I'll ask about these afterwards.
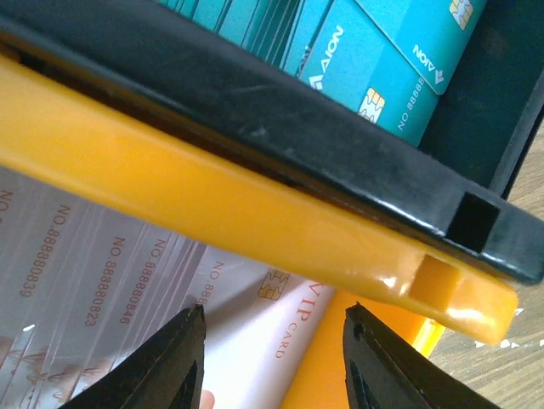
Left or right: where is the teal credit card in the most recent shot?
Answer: Right.
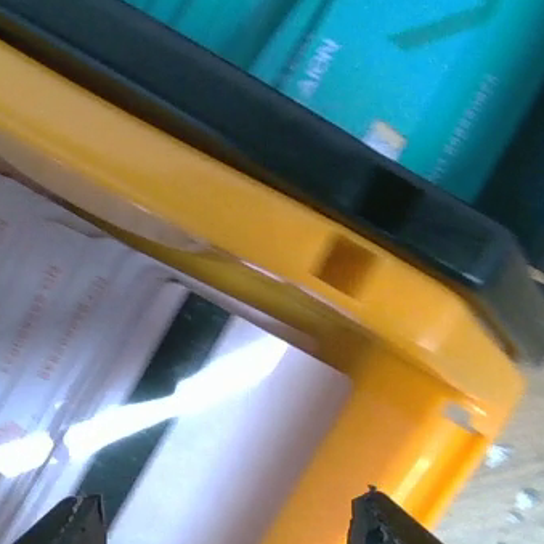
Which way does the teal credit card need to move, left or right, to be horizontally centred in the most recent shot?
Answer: Left.
